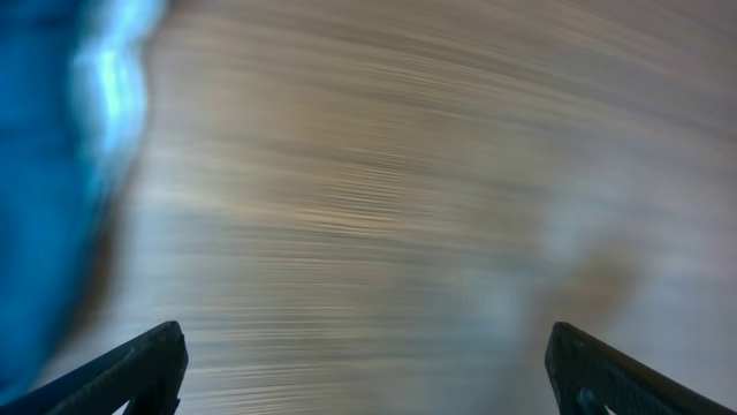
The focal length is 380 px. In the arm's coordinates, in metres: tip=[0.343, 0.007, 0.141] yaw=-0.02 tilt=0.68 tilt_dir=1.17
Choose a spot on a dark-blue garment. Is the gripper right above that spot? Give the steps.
Dark-blue garment: pixel (44, 206)
Spot straight below the gripper: (295, 298)
Offset right in the picture: about -0.126 m
Offset up in the picture: about 0.045 m
Picture right, in the arm's axes = (cos(yaw), sin(yaw)) = (cos(-0.02), sin(-0.02)) = (1.000, -0.020)
Picture up, in the arm's axes = (-sin(yaw), cos(yaw)) = (0.020, 1.000)
Move = offset right * picture right + offset up * picture up = -0.126 * (1.000, -0.020) + 0.045 * (0.020, 1.000) = (-0.125, 0.048) m
New position = tip + move = (0.343, 0.007) + (-0.125, 0.048) = (0.218, 0.055) m
Length of the move = sqrt((-0.125)^2 + 0.048^2) = 0.134 m
Lined up (within 0.02 m)? 0.134 >= 0.02, so no
